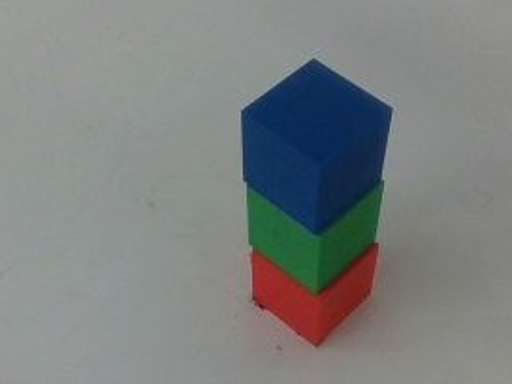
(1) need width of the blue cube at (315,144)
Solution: Approximately 7.0 centimeters
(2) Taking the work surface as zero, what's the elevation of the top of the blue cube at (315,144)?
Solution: Approximately 15.2 centimeters
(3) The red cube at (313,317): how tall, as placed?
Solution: Approximately 5.1 centimeters
